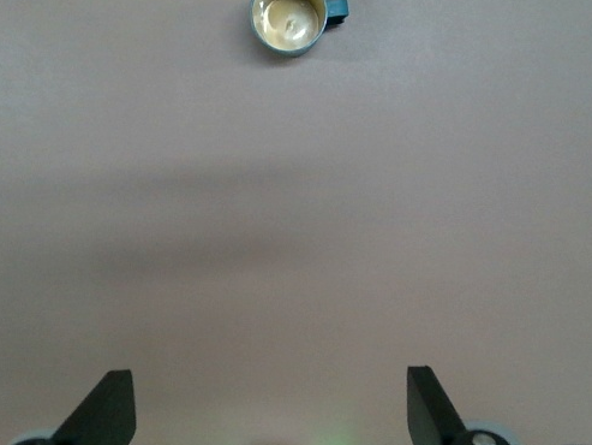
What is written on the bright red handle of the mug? The handle is blue, not red.
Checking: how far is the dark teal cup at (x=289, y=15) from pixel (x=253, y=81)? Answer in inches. 3.7 inches
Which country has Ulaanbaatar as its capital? Mongolia
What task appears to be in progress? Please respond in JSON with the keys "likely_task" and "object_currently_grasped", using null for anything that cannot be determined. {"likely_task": null, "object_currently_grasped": false}
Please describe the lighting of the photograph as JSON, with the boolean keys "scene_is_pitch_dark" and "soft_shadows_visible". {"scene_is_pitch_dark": false, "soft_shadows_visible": true}
